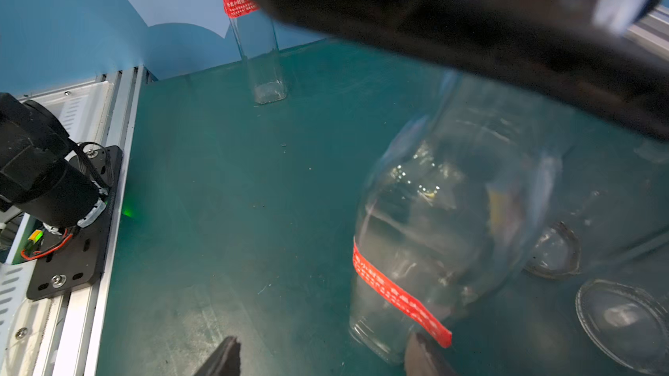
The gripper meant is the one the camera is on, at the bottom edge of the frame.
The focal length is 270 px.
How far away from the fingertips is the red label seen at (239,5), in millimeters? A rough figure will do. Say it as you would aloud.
Three hundred seventy-six millimetres
